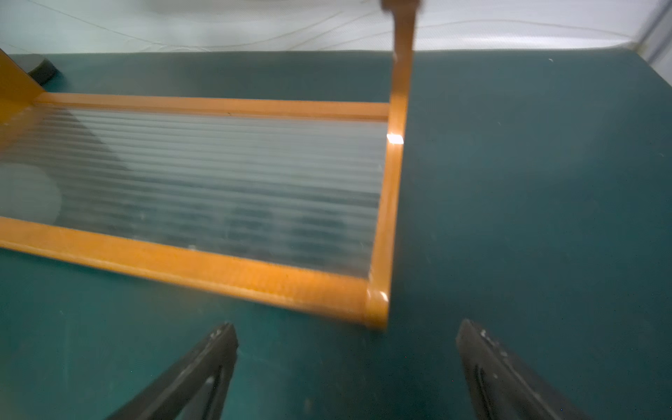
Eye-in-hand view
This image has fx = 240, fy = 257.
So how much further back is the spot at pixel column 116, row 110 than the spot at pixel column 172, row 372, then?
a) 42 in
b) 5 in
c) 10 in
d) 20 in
c
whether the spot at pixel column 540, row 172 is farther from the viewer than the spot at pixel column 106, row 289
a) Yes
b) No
a
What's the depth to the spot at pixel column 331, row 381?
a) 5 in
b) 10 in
a
